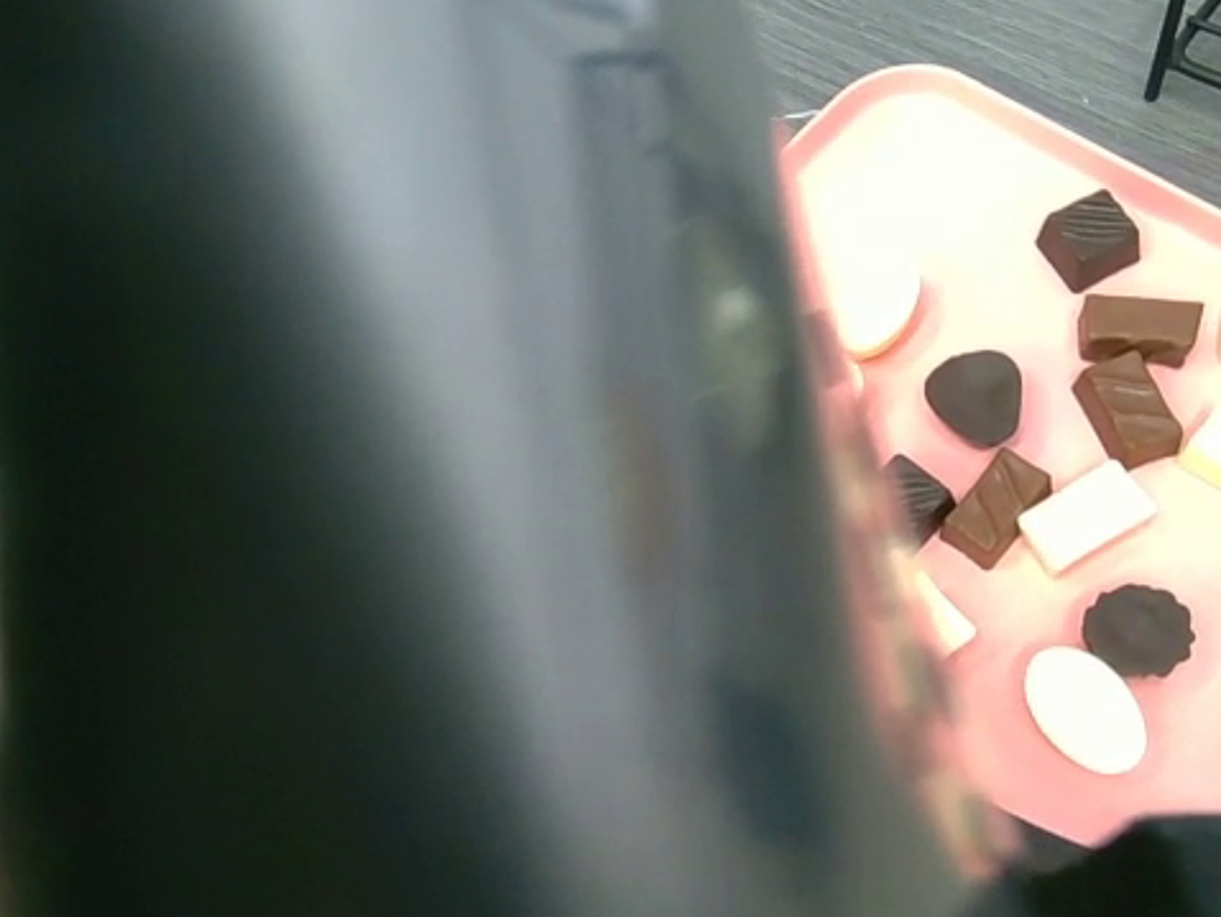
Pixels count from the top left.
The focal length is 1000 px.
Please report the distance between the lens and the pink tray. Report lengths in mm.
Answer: ~377 millimetres
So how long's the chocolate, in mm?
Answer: ~36 millimetres
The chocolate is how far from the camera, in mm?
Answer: ~318 millimetres
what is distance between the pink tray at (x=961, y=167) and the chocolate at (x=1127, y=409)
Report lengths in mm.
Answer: ~121 millimetres
